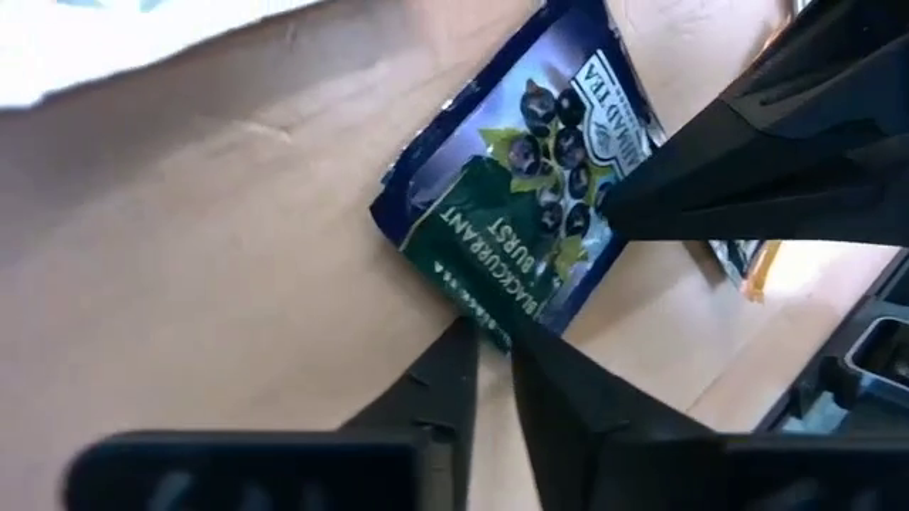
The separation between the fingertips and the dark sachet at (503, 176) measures 3.8 cm.
